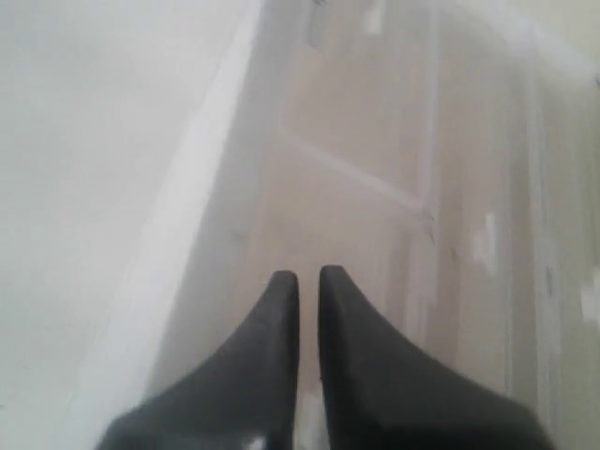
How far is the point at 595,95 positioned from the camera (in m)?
0.344
